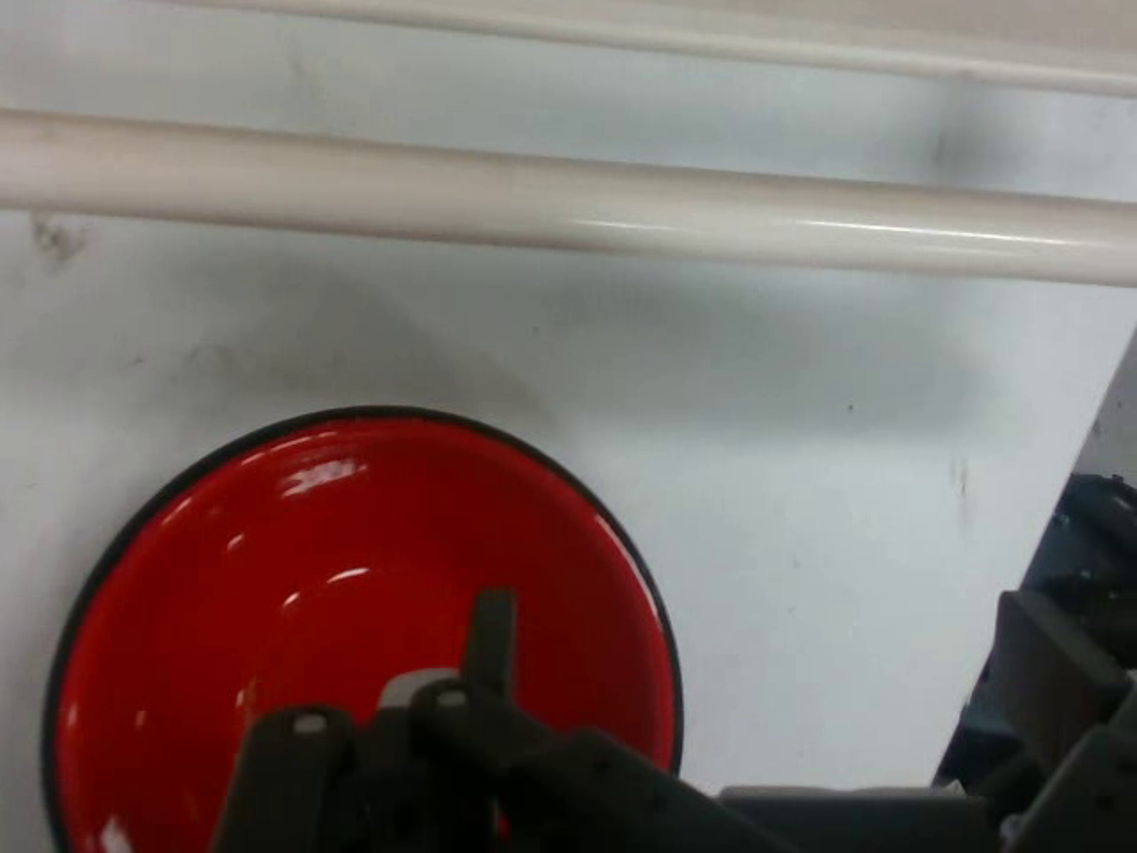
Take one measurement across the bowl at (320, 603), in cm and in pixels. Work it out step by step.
True size ~ 14.7 cm
Edges: (54, 667), (646, 567)
Size in the image = sqrt((646 - 54)**2 + (667 - 567)**2) = 600 px
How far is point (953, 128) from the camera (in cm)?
39.0
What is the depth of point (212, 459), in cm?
27.0
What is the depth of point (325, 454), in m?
0.28
